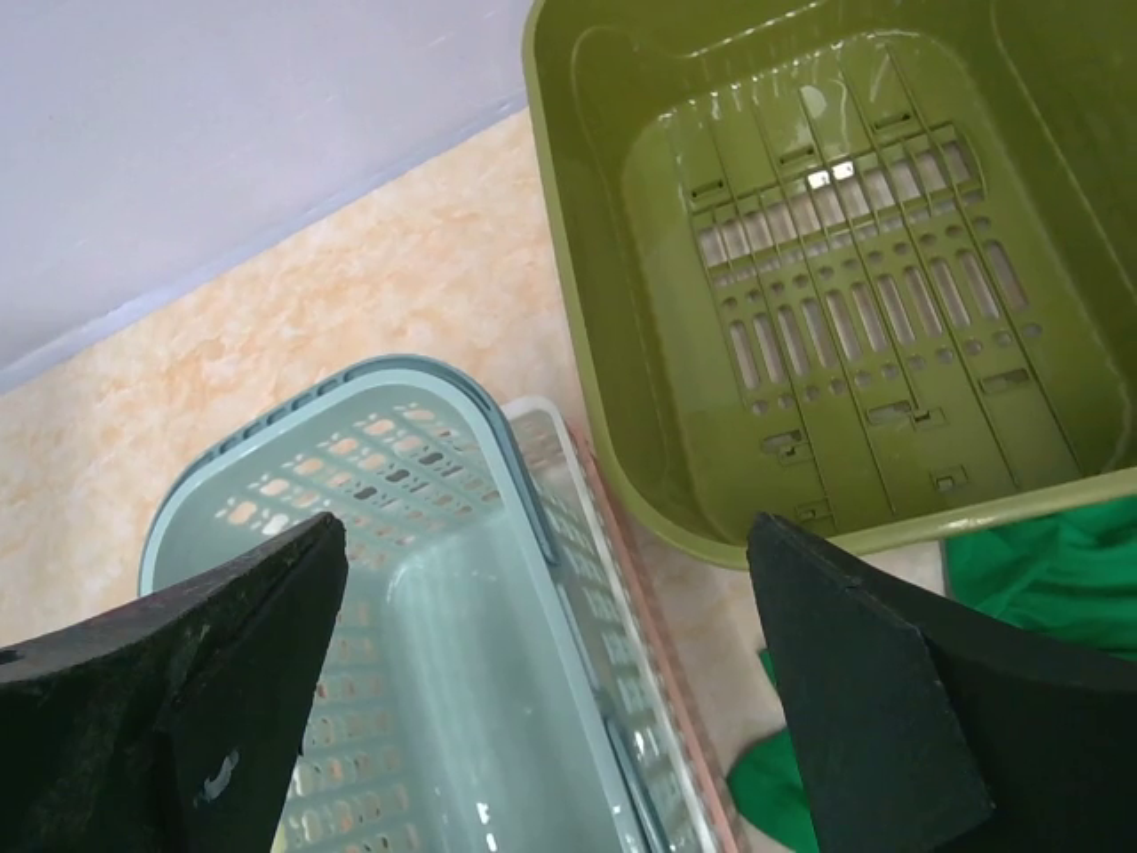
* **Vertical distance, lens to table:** 45.0 cm
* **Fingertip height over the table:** 31.2 cm
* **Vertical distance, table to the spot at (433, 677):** 4.4 cm
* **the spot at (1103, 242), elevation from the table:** 5.7 cm
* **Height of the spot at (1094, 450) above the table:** 2.7 cm
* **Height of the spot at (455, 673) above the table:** 4.3 cm
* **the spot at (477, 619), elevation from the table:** 4.3 cm
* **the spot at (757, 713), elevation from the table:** 0.0 cm
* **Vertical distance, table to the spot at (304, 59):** 12.7 cm
